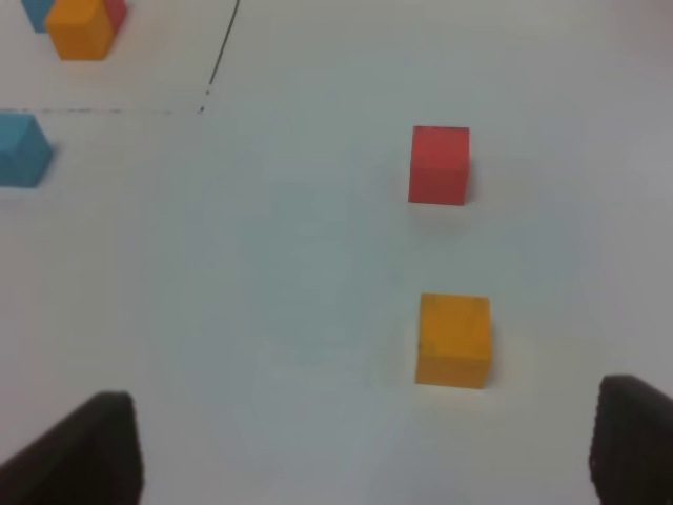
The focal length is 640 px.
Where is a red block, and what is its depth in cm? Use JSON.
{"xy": [439, 164], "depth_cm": 43.9}
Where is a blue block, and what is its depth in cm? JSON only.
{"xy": [21, 150], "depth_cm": 47.2}
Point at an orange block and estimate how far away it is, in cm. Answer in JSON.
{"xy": [452, 339], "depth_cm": 35.7}
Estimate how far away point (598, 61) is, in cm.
57.3
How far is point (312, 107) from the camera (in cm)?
53.5
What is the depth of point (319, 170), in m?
0.49
